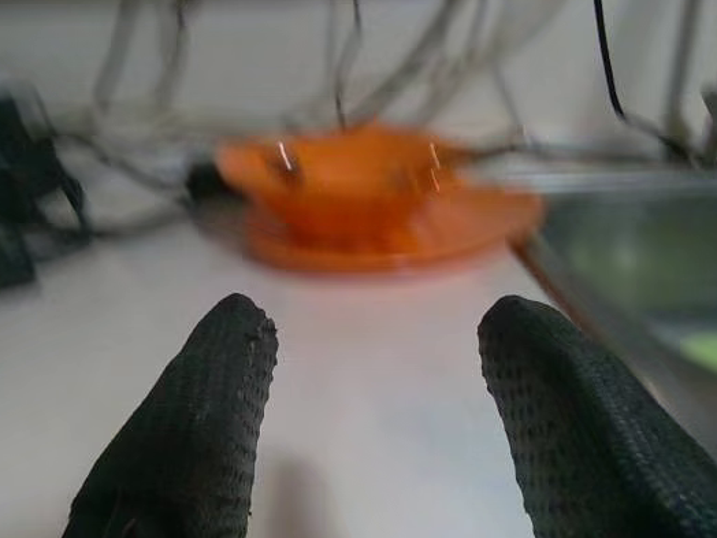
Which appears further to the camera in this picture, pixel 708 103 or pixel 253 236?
pixel 708 103

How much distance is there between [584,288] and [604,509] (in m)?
0.288

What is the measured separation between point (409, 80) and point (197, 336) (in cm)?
53.1

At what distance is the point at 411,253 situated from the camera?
35.4 centimetres

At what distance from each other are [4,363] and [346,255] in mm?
198

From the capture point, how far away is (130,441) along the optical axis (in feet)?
0.206

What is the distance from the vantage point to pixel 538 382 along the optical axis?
0.078 m

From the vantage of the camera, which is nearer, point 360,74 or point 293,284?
point 293,284

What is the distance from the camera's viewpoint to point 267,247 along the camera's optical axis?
360 mm

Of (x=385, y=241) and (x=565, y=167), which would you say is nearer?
(x=385, y=241)

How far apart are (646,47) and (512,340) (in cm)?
59.6

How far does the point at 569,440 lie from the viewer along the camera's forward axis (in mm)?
68

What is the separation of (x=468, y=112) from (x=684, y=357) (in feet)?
1.295

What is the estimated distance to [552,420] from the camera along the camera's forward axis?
0.240 ft

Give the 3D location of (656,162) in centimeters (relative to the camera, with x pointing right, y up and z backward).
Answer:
(30.7, 11.0, -58.3)

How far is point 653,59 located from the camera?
22.63 inches

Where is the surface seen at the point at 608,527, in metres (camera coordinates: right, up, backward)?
(0.028, -0.029, -0.061)

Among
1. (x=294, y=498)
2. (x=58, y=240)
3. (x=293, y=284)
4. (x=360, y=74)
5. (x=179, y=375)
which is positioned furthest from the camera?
(x=360, y=74)

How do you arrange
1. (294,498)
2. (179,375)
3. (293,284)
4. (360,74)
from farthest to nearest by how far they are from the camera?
(360,74), (293,284), (294,498), (179,375)

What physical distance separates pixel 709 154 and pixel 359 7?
1.206 feet

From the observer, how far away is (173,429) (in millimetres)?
63

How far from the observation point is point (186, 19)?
538mm

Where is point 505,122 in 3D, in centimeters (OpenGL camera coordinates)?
(15.6, 15.5, -59.6)
